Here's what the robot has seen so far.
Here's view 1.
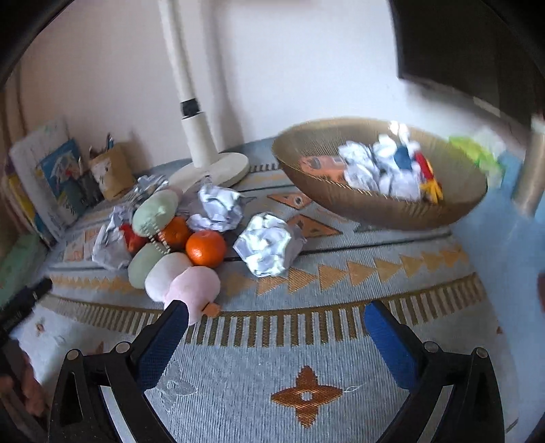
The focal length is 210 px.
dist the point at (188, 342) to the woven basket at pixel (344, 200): 165 millimeters
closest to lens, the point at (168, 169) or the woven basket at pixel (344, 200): the woven basket at pixel (344, 200)
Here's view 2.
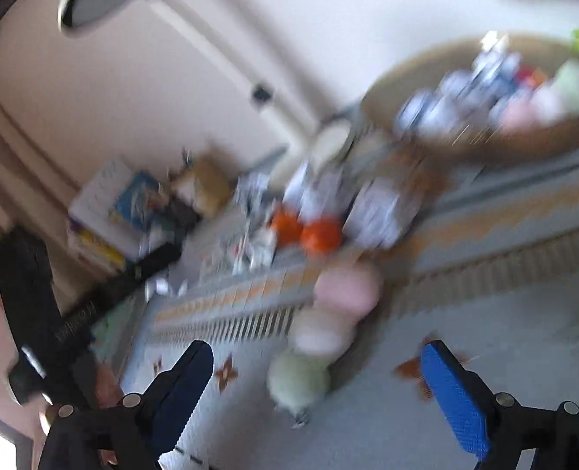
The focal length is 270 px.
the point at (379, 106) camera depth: 258 millimeters
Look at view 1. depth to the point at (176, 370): 126 millimeters
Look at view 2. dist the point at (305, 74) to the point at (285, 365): 434 millimeters
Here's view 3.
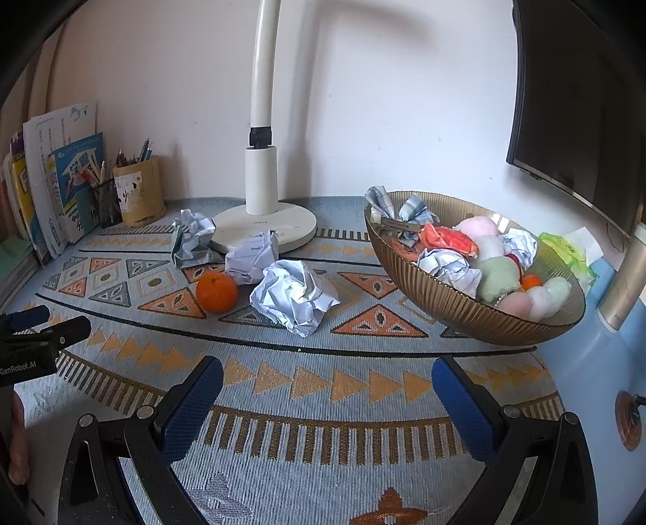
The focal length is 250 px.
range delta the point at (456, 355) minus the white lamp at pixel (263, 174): -126 millimeters
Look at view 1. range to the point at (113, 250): 191 millimeters
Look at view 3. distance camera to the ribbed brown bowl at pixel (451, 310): 152 millimeters
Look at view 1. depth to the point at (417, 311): 133 millimeters
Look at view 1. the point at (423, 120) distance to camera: 324 millimeters
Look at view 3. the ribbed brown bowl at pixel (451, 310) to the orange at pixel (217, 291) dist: 183 millimeters
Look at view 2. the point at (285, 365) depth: 160 millimeters
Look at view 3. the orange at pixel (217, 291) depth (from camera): 198 millimeters
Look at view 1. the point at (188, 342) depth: 143 millimeters
